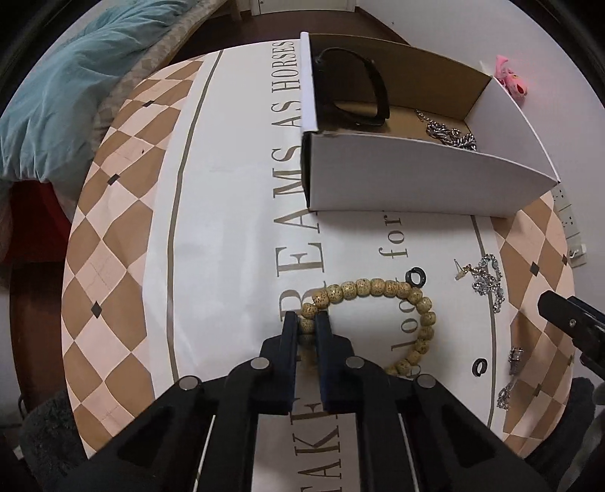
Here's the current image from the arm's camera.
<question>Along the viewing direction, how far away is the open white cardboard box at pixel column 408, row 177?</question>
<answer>103 mm</answer>
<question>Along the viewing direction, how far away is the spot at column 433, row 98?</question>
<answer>152 mm</answer>
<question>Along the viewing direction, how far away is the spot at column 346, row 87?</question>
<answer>155 mm</answer>
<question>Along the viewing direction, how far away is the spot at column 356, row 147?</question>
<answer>83 mm</answer>
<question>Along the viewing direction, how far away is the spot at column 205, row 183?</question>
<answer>151 mm</answer>
